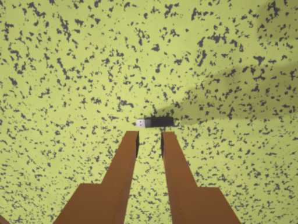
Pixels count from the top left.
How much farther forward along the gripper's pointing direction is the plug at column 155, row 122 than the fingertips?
3.5 cm

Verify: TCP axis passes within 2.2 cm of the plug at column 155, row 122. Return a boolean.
True

